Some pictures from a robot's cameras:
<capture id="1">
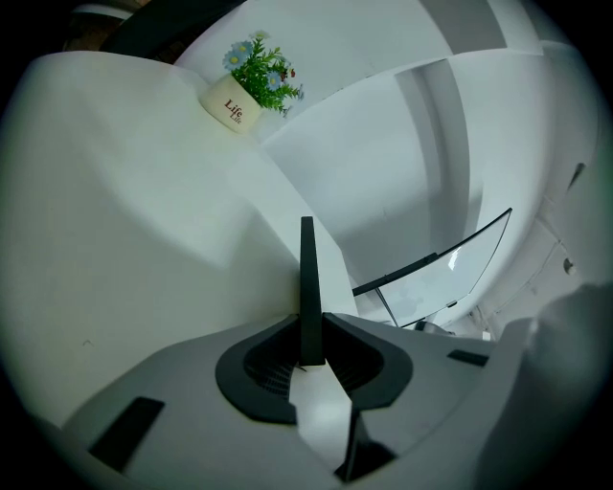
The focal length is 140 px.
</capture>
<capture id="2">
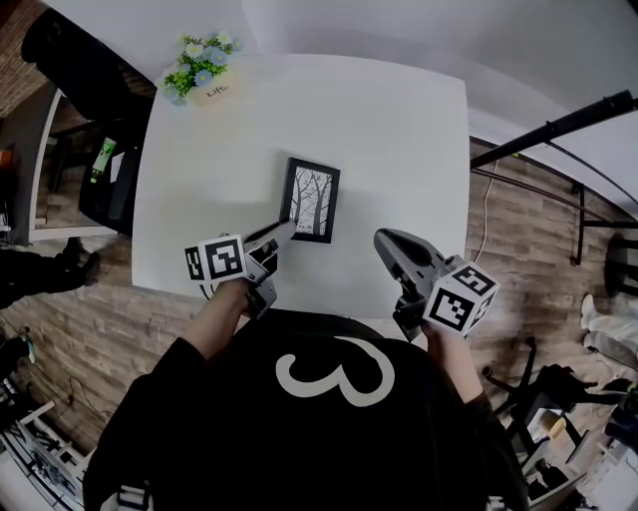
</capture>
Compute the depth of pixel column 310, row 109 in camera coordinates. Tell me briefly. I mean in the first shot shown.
About 39.3 cm from the camera.

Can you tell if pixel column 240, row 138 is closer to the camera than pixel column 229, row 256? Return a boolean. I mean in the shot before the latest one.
False

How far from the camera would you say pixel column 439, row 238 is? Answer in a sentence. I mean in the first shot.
I'd estimate 79.8 cm.

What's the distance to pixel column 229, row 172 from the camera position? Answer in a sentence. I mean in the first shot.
That's 17.2 cm.

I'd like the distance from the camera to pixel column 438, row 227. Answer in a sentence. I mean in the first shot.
Pixel column 438, row 227 sits about 73.6 cm away.

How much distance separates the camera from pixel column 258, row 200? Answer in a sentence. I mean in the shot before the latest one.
Its depth is about 20.8 cm.

